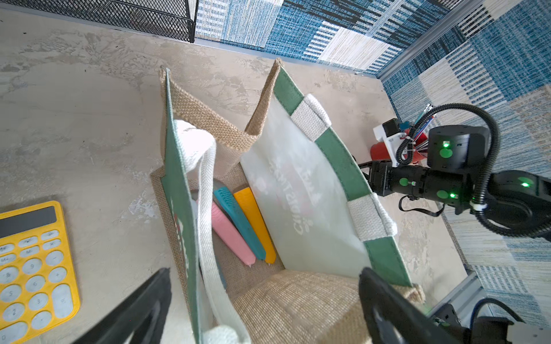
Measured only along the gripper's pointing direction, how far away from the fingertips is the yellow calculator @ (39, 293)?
0.076 m.

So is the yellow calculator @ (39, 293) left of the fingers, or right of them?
Left.

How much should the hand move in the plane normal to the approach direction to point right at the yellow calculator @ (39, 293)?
Left 0.265 m, down 0.137 m.

